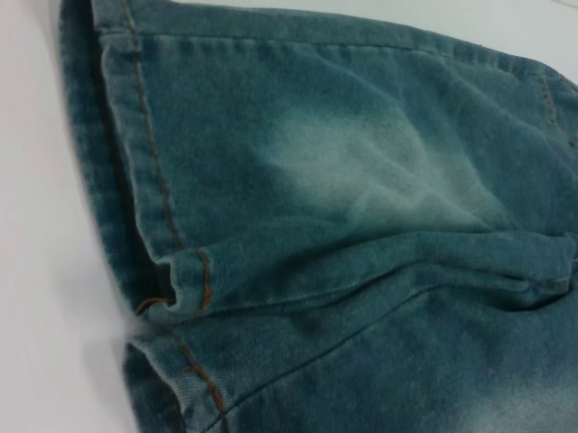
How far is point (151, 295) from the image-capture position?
0.21 m

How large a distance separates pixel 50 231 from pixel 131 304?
0.04 metres

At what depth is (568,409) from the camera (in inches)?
11.81

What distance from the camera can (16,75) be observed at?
234 mm

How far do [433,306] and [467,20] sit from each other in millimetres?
299

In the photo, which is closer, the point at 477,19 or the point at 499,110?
the point at 499,110

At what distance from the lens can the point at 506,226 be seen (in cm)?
35.8

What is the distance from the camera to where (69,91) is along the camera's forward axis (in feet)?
0.79

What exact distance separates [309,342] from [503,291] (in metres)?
0.13

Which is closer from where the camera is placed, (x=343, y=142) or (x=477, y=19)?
(x=343, y=142)

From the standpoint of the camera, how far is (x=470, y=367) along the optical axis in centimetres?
27.9

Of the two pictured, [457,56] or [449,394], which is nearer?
[449,394]

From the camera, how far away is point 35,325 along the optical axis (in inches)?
7.66

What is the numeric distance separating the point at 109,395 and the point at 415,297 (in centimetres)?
16.0

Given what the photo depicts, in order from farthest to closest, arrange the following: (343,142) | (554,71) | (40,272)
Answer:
(554,71) > (343,142) > (40,272)

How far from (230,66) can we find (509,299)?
0.20 meters

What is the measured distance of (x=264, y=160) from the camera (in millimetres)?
273

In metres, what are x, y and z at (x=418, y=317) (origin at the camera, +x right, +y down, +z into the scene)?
(0.068, 0.050, 0.279)

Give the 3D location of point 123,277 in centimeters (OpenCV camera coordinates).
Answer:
(-6.2, 2.3, 21.4)

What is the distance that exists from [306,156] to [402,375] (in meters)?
0.12

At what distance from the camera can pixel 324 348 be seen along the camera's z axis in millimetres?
236

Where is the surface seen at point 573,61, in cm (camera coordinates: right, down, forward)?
(29.4, -16.0, 56.1)

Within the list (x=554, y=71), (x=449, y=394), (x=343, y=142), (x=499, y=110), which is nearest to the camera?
(x=449, y=394)
